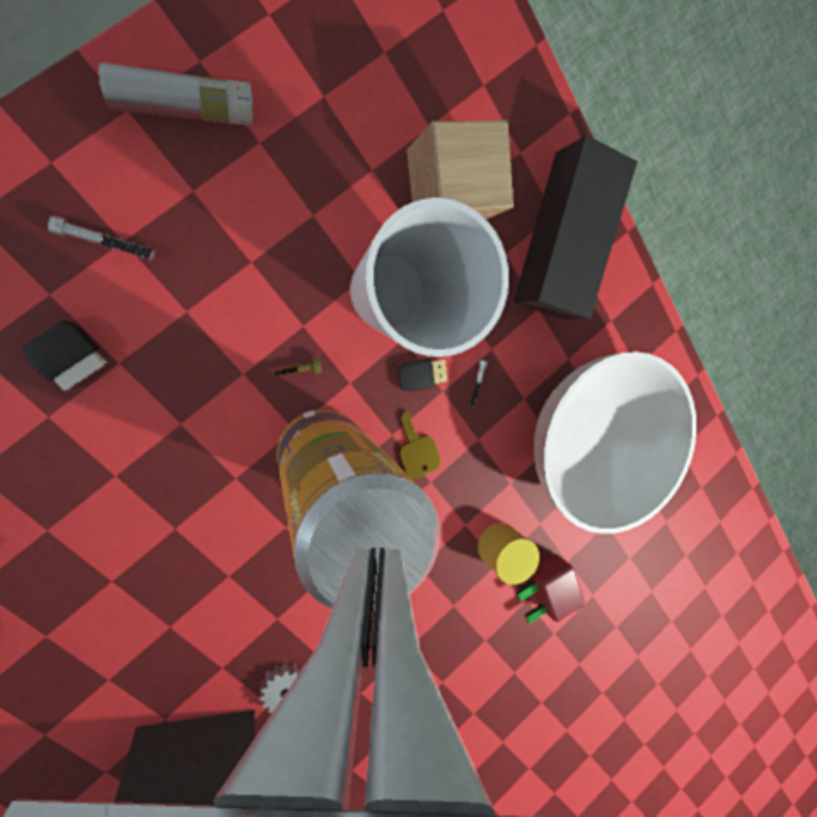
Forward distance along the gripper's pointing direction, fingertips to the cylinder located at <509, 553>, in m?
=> 0.11 meters forward.
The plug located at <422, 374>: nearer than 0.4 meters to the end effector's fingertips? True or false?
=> true
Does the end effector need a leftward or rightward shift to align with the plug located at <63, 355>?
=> Should be left.
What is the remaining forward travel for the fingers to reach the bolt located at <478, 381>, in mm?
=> Close to 172 millimeters.
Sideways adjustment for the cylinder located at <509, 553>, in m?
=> Roughly 0.08 meters to the right for the cylinder located at <509, 553>.
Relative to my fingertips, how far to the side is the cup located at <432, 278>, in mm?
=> Roughly 20 millimeters to the right for the cup located at <432, 278>.
